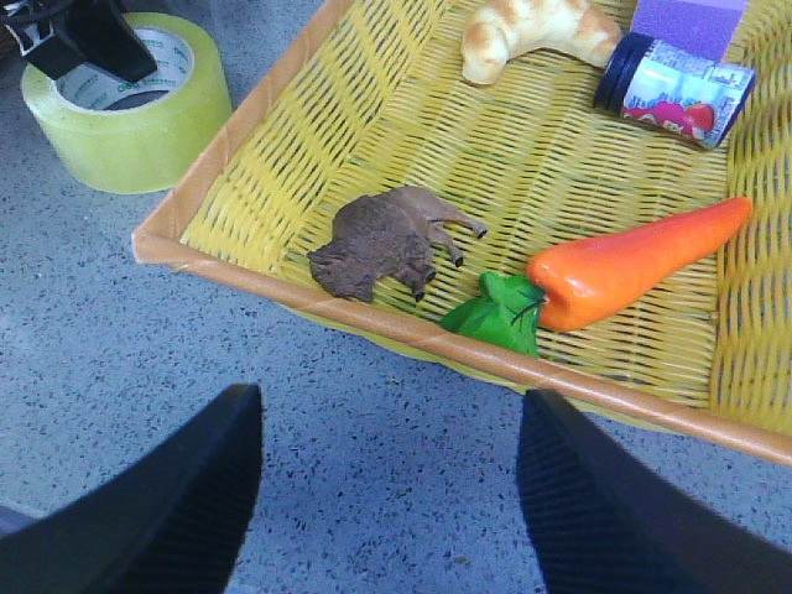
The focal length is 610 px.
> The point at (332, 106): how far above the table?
about 1.7 in
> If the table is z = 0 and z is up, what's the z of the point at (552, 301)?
about 1.4 in
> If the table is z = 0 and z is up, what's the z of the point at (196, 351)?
about 0.0 in
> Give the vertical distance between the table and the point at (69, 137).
about 1.3 in
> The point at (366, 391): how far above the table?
about 0.0 in
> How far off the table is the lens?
about 10.7 in
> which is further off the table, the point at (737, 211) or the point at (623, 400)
the point at (623, 400)
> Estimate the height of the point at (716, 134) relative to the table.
about 1.1 in
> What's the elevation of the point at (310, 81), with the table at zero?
about 2.5 in
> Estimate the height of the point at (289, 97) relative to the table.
about 2.7 in
